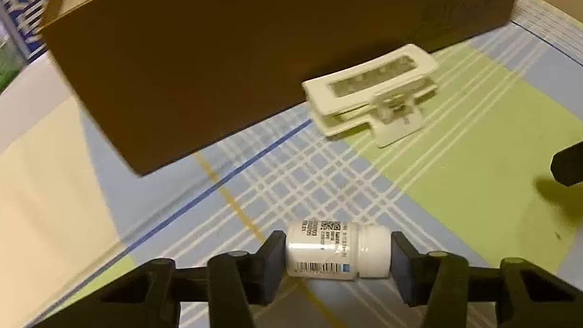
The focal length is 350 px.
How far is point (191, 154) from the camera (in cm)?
19.2
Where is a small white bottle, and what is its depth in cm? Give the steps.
Position in the image: (338, 250)
Edges: (337, 280), (340, 221)
Size in pixels = √((340 − 337)² + (280 − 221)²) = 59 px
True size ≈ 2.4 cm
Depth = focal length × true size / size in pixels = 350 × 2.4 / 59 = 14.2 cm
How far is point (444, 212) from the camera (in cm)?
17.0
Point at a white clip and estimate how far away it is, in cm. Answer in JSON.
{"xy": [375, 100], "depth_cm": 18.7}
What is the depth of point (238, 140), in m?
0.198
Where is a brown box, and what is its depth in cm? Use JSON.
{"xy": [277, 11], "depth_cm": 15.3}
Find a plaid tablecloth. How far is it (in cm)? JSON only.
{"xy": [464, 184], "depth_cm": 18.0}
